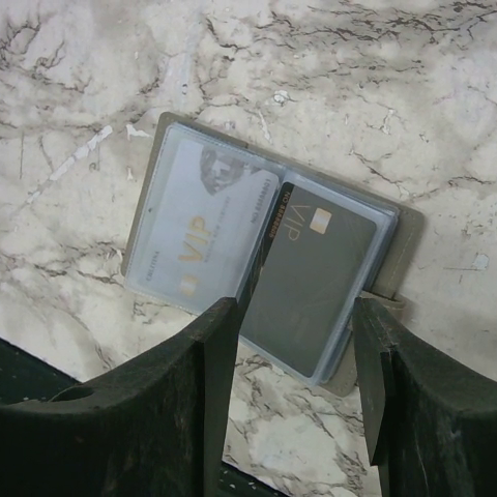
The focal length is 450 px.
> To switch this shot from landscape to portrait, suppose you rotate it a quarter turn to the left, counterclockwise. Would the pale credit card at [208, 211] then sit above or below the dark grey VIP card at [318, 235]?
Below.
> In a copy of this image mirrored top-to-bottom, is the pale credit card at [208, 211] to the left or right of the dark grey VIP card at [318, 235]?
Left.
